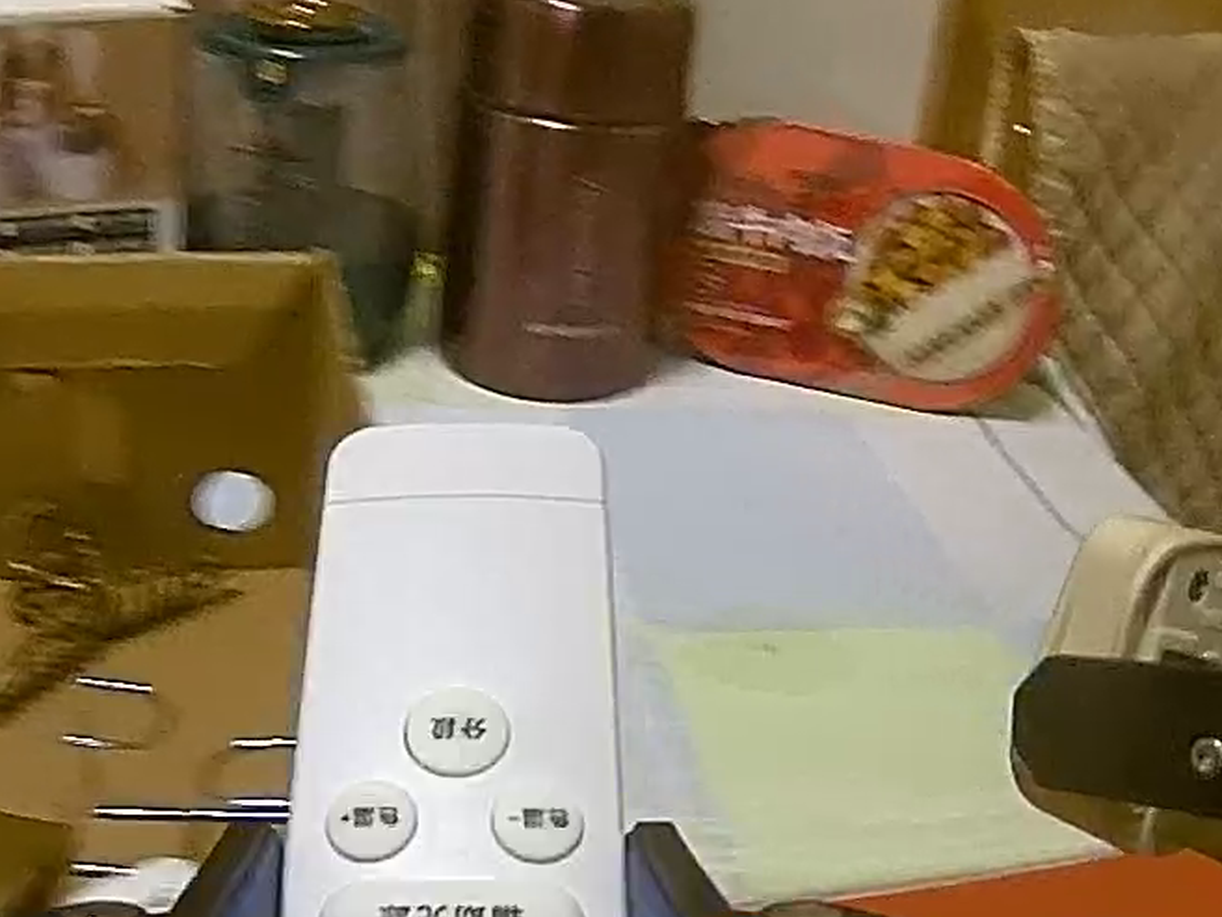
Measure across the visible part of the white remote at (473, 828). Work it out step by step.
Actual span ~ 3.7 cm
Edge pixels: (289, 828), (618, 828)
Apparent span = 618 - 289 = 329 px
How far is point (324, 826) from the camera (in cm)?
15.2
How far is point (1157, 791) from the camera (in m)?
0.165
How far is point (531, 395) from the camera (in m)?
0.664
